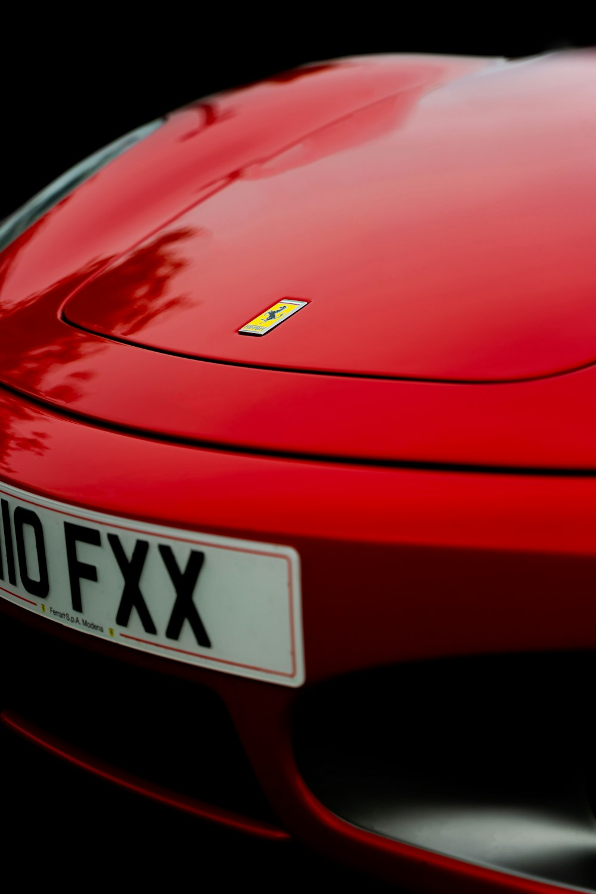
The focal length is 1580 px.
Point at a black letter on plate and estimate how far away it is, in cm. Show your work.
Location: (184, 595)
Edges: (169, 546), (199, 645)
Size in pixels = √((199 - 169)² + (645 - 546)²) = 103 px
Real size ≈ 8.3 cm
Distance = focal length × real size / size in pixels = 1580 × 8.3 / 103 = 127.3 cm
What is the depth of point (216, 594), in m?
1.268
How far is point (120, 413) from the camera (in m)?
1.368
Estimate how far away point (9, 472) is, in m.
1.371
